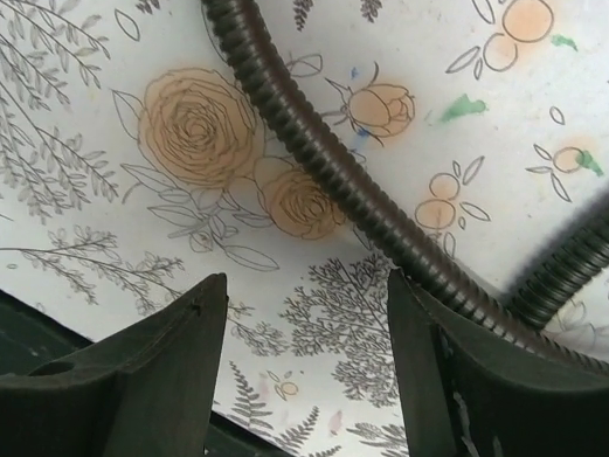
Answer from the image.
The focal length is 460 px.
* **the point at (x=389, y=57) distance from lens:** 0.13 m
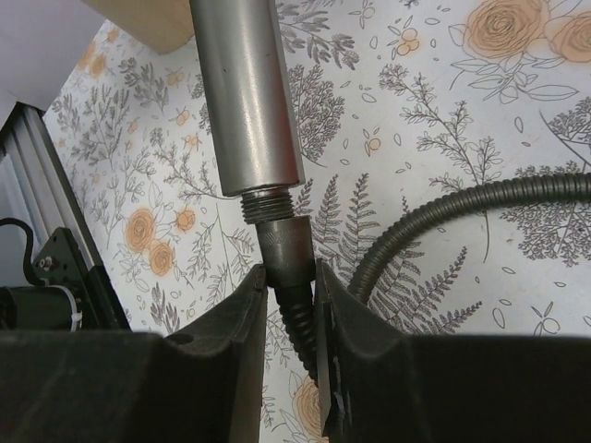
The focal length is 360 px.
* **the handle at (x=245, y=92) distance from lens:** 0.13 m
